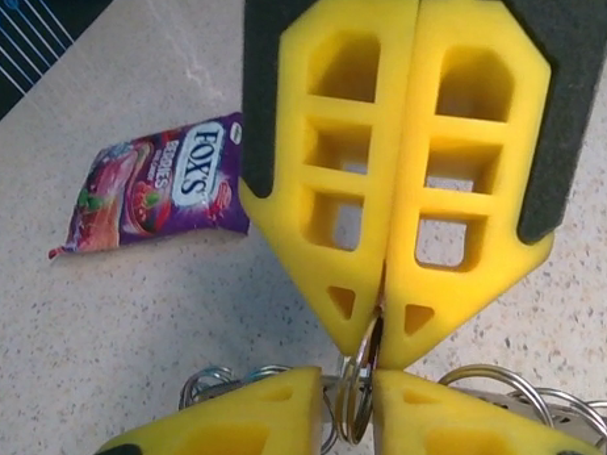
Looking down the gripper's axis, the fingertips are behind the sweet packet @ (158, 187) by 0.290 m.
To reach the sweet packet @ (158, 187), the hand has to go left.
